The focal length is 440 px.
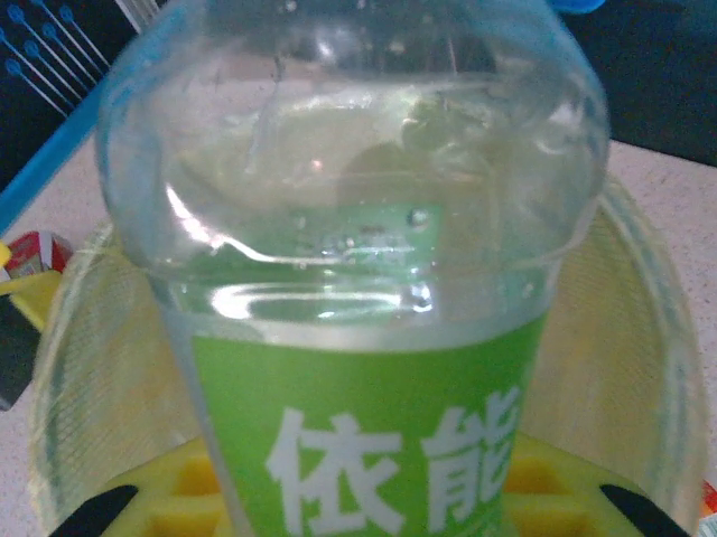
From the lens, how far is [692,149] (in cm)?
47.3

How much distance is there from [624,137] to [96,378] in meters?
0.56

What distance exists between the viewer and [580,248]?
20.4 cm

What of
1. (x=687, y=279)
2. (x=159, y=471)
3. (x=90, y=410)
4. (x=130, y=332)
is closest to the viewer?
(x=159, y=471)

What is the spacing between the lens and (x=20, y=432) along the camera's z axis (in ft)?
1.57

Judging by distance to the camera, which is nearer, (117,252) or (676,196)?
(117,252)

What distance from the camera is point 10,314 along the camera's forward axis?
8.01 inches

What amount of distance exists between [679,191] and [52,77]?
2.797 ft

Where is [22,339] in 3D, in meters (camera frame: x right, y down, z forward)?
(-0.164, 0.032, 0.211)

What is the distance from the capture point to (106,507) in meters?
0.06

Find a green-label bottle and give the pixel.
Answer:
[359, 336]

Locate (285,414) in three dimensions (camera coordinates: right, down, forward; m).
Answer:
(-0.009, 0.017, 0.054)

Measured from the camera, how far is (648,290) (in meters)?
0.17

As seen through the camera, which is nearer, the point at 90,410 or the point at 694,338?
the point at 694,338

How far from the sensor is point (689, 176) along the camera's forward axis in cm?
48.0

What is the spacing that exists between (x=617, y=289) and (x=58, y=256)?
56.4 cm

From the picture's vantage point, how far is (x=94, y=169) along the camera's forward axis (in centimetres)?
61.9

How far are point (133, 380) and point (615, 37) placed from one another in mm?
496
